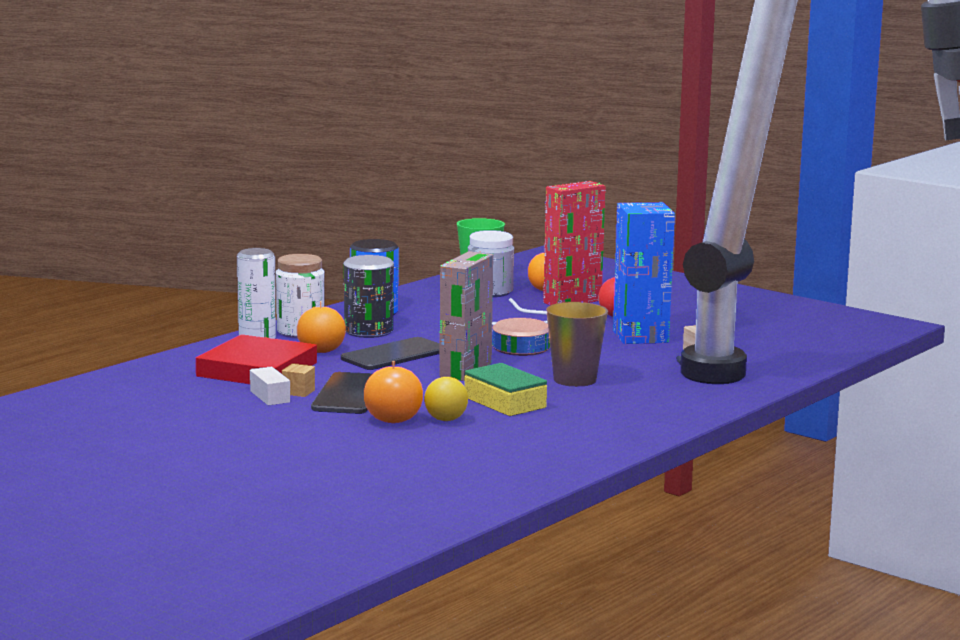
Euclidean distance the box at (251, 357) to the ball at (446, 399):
0.3 meters
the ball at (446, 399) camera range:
2.4 meters
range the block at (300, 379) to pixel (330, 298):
3.8 meters
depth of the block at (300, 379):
2.5 meters
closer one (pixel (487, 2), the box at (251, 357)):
the box at (251, 357)
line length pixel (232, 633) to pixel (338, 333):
0.9 meters
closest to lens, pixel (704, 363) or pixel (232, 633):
pixel (232, 633)
